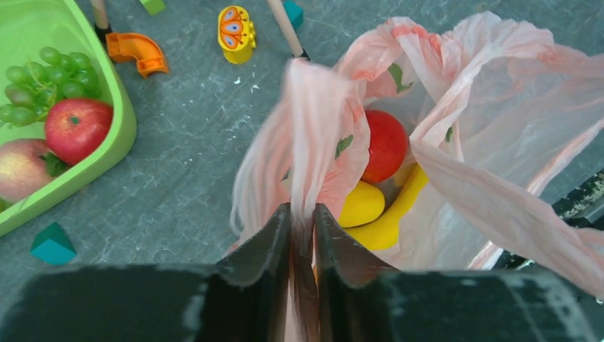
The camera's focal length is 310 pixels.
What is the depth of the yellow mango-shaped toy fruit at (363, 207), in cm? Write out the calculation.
Actual span ≈ 5.0 cm
Edge pixels: (356, 226), (372, 185)
Span in pixels = sqrt((372 - 356)^2 + (226 - 185)^2) = 44 px
Distance = focal length * actual span / span in pixels = 310 * 5.0 / 44 = 35.2 cm
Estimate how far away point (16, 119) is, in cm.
30.8
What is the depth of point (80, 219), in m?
0.368
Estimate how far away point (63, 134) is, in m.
0.305
